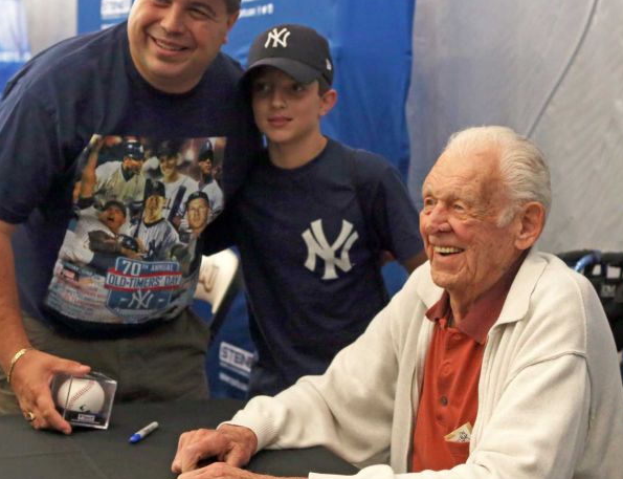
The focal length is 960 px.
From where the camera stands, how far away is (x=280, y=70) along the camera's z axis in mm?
2551

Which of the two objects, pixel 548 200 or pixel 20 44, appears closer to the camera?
pixel 548 200

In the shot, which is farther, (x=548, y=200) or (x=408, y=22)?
(x=408, y=22)

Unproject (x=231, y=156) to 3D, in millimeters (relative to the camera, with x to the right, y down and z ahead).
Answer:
(-206, -214, 2499)

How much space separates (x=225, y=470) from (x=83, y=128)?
37.1 inches

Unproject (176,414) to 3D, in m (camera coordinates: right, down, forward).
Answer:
(-0.29, 0.38, 2.10)

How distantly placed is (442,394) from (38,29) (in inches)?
332

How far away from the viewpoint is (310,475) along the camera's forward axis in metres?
1.55

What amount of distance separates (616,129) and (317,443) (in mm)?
2078

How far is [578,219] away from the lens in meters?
3.68

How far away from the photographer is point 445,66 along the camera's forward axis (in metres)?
4.21

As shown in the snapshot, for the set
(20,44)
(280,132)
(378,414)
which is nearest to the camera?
(378,414)

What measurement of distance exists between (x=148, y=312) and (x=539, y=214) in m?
1.05

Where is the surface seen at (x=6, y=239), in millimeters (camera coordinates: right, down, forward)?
(-678, 0, 2172)

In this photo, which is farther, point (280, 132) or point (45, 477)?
point (280, 132)

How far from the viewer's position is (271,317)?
2.74 metres

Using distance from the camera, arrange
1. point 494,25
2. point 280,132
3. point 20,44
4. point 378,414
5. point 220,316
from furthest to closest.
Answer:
point 20,44, point 494,25, point 220,316, point 280,132, point 378,414

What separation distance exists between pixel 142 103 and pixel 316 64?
0.60 metres

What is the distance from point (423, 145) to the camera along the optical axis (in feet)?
14.2

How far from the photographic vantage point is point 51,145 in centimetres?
214

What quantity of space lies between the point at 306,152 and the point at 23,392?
40.6 inches

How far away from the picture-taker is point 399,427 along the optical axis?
6.32ft

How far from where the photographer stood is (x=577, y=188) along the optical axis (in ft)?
12.1
